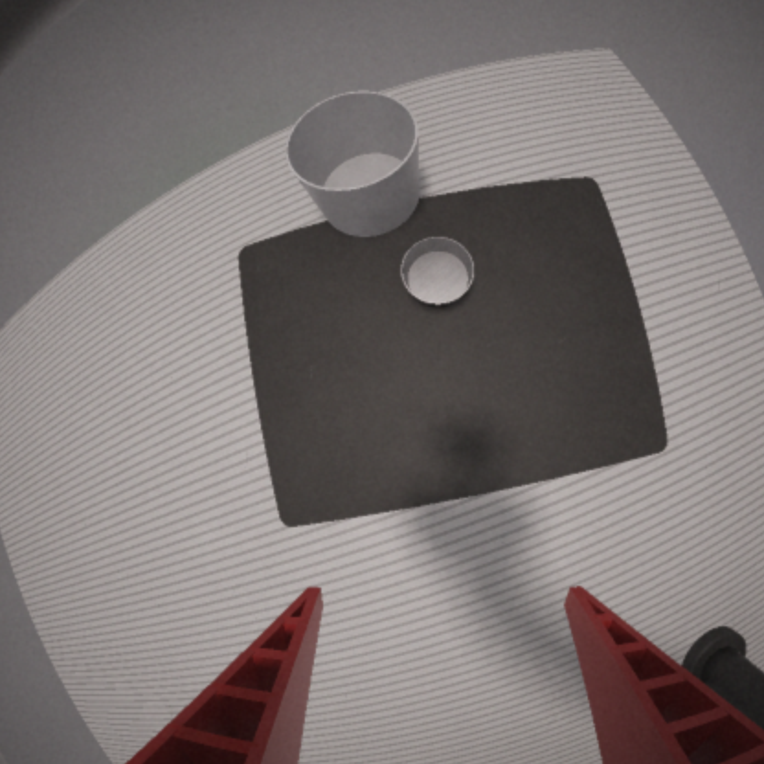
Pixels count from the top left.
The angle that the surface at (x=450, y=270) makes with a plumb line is 90°.
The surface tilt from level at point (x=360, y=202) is 87°.
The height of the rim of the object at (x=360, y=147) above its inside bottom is 9.7 cm.
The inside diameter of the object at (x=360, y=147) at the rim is 11.1 cm.
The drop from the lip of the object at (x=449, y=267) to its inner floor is 2.5 cm.
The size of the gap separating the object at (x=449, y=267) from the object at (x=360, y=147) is 3.7 cm.
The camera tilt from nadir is 10°.
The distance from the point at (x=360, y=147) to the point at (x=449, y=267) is 16.9 cm.
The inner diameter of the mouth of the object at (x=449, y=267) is 6.4 cm.
